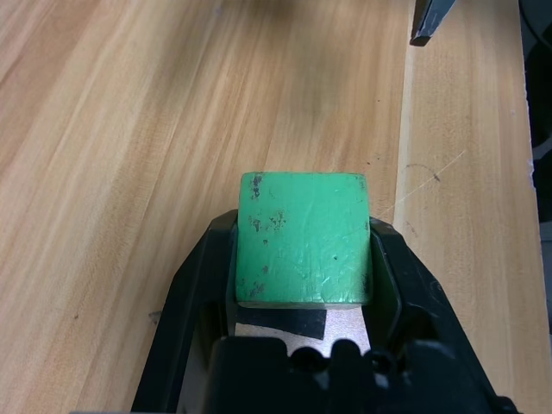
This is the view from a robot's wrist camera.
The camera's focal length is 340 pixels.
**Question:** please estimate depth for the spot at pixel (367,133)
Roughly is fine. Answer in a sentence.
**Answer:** That's 225 mm.

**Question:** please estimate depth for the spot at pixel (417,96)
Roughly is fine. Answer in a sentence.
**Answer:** That's 240 mm.

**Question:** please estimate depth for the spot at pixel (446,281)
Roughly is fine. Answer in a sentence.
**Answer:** That's 193 mm.

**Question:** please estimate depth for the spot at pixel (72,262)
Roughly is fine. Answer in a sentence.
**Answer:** That's 181 mm.

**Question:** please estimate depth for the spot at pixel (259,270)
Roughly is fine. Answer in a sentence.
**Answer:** That's 105 mm.

